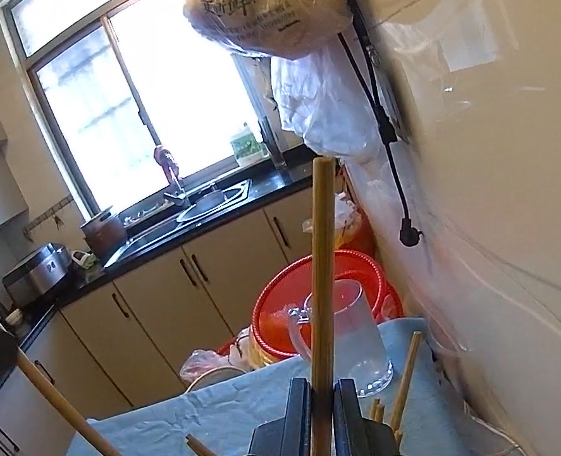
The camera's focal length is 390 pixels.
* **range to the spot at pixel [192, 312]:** 1643 millimetres
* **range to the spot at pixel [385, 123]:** 559 millimetres
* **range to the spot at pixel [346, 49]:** 574 millimetres
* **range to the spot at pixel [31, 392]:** 1198 millimetres
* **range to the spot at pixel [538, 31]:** 179 millimetres
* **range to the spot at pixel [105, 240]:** 1881 millimetres
